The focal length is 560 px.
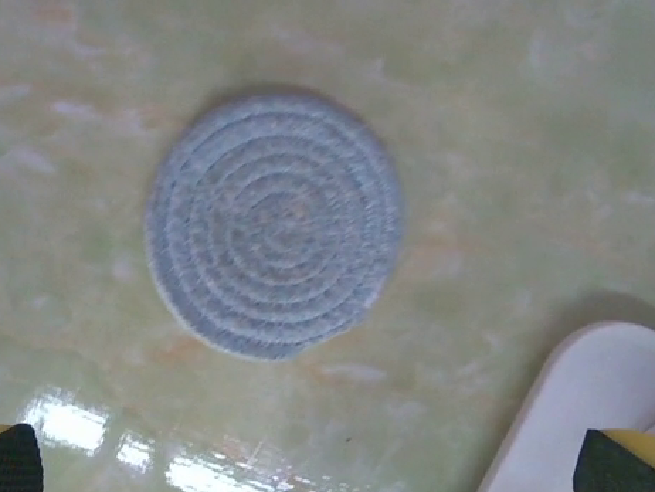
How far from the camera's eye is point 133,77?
0.702 feet

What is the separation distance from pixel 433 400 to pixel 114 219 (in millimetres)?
160

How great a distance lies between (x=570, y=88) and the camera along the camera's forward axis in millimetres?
246

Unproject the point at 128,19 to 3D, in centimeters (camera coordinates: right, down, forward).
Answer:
(-7.7, -8.8, 21.1)

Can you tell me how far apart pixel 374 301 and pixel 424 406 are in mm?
55

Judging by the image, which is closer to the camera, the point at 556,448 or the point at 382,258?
the point at 382,258

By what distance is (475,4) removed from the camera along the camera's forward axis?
23.4 centimetres

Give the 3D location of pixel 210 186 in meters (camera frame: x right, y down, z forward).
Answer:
(-0.047, -0.024, 0.219)

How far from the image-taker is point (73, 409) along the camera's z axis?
0.227 meters

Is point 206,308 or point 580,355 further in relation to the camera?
point 580,355

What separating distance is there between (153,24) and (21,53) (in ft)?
0.168

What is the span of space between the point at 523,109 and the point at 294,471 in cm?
18.8

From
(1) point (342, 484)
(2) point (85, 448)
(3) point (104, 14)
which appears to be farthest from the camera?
(1) point (342, 484)

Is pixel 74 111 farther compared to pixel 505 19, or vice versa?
pixel 505 19

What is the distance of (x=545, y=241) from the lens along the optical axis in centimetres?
25.4

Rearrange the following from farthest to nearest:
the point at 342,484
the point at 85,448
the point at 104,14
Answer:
the point at 342,484
the point at 85,448
the point at 104,14

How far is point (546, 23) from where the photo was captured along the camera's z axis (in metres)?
0.240

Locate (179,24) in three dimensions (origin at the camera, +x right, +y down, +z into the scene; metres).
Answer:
(-0.058, -0.087, 0.215)

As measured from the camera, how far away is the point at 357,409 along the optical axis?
0.817 ft

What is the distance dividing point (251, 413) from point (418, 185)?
122mm

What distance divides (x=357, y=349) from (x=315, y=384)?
2.4cm

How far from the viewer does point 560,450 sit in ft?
0.868

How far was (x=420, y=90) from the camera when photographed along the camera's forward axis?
235 millimetres
